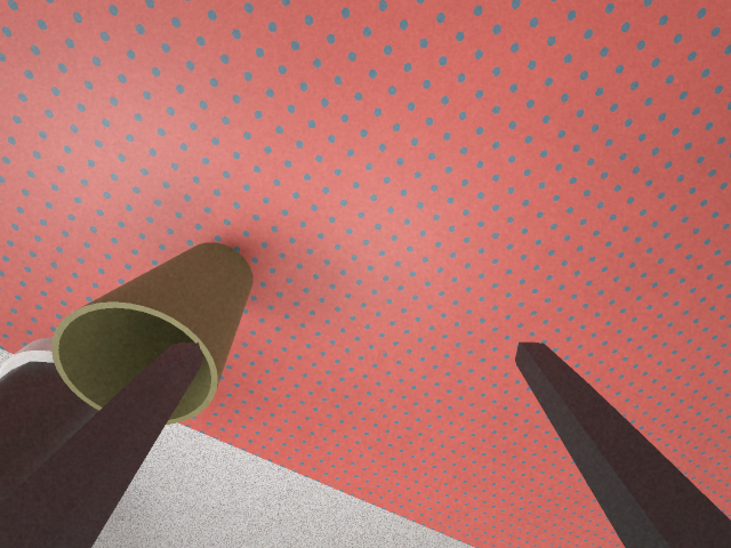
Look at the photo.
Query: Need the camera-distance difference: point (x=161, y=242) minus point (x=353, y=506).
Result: about -166.1 centimeters
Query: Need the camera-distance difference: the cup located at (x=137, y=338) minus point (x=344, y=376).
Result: about -9.6 centimeters
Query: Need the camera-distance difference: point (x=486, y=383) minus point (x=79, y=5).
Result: about 12.4 centimeters
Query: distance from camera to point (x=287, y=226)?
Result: about 24.0 centimeters
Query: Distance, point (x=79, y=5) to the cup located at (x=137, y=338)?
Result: about 18.6 centimeters
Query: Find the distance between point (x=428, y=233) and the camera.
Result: about 24.4 centimeters
